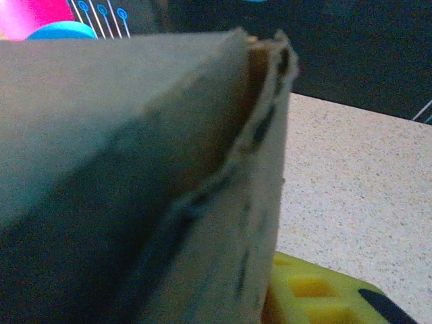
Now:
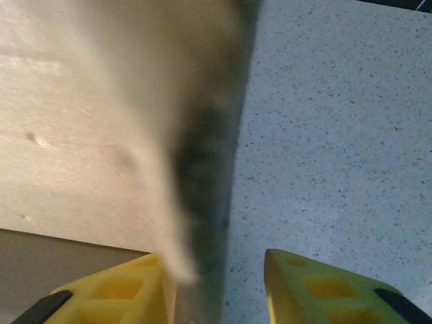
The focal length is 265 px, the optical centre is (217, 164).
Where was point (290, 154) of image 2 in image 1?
[309, 242]
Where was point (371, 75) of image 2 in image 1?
[378, 174]
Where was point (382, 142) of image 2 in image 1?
[390, 236]
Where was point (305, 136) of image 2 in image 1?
[322, 226]
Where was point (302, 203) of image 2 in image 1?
hidden
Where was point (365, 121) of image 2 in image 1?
[374, 215]
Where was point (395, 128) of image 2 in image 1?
[401, 223]
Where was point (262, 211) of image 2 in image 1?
hidden
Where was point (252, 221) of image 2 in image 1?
hidden
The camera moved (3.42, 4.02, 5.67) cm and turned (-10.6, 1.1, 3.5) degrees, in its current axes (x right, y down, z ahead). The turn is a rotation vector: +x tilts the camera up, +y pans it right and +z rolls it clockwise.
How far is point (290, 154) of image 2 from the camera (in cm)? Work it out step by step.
In image 1: (309, 242)
Lens distortion: small
Corrected for the turn = (309, 242) rotated by (10.6, -1.1, -3.5) degrees = (303, 185)
Parallax in y = 185 - 154 = 31 px
Pixels from centre = 185 - 164 = 21 px
Depth = (focal length * move down - pixels from centre * move ahead) / parallax = (265 * 4.02 - 21 * 5.67) / 31 = (1065.3 - 119.07) / 31 = 946.23 / 31 = 30.5 cm
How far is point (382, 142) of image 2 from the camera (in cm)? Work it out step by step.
In image 1: (390, 236)
Lens distortion: small
Corrected for the turn = (390, 236) rotated by (10.6, -1.1, -3.5) degrees = (381, 175)
Parallax in y = 175 - 142 = 33 px
Pixels from centre = 175 - 164 = 11 px
Depth = (focal length * move down - pixels from centre * move ahead) / parallax = (265 * 4.02 - 11 * 5.67) / 33 = (1065.3 - 62.37) / 33 = 1002.93 / 33 = 30.4 cm
